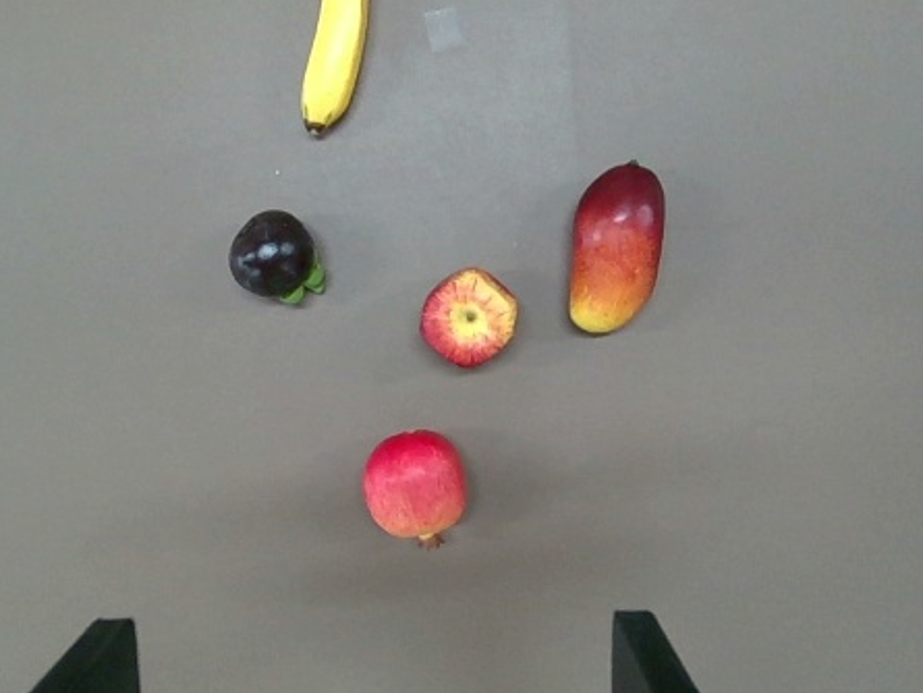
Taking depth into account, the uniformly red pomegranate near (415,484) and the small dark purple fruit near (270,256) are 190 mm apart.
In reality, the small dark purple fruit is 57 mm wide.
